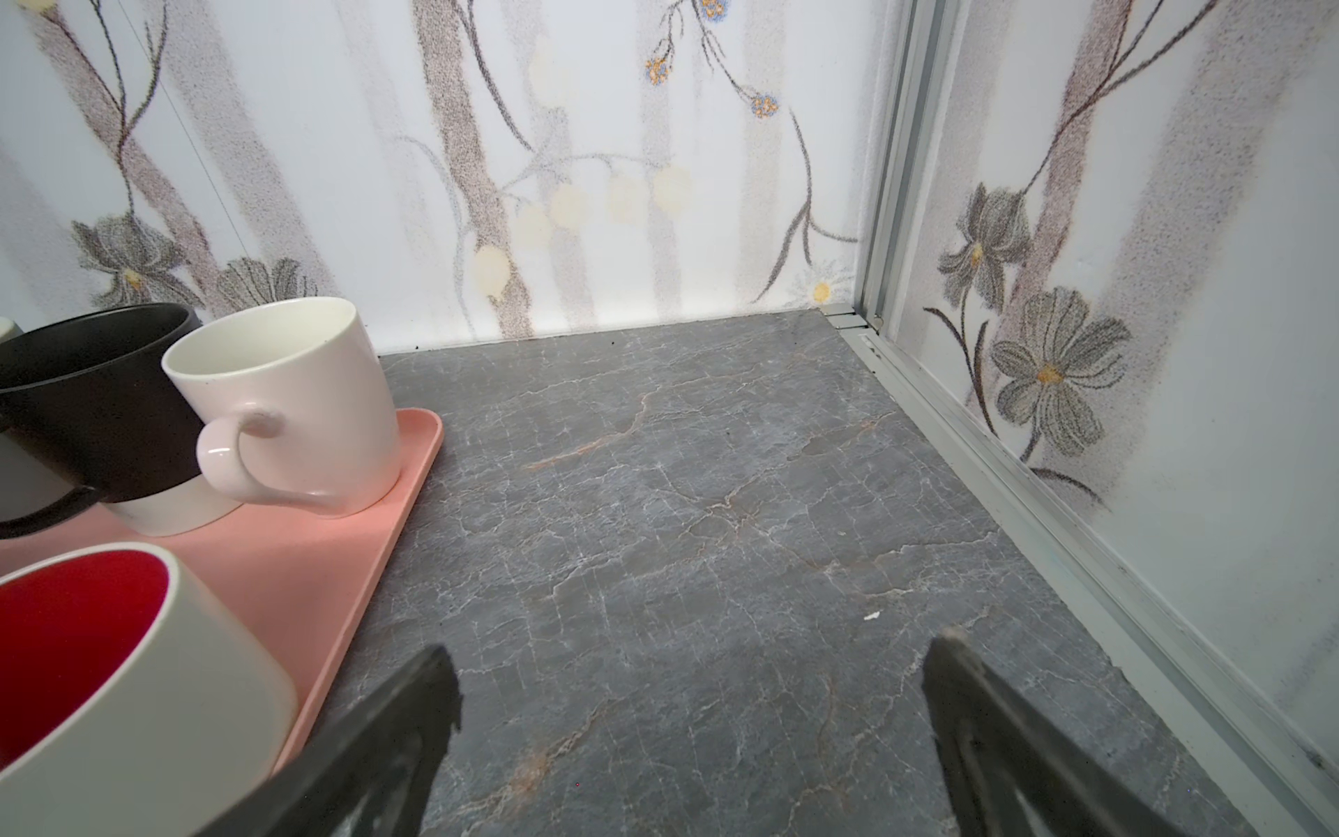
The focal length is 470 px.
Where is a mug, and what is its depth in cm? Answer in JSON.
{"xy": [276, 373], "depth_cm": 21.7}
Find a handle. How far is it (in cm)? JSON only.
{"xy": [225, 472], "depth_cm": 19.9}
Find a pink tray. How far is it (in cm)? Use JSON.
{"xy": [290, 568], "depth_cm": 25.3}
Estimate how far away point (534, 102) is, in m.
0.403
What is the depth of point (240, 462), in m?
0.201
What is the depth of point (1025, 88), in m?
0.322
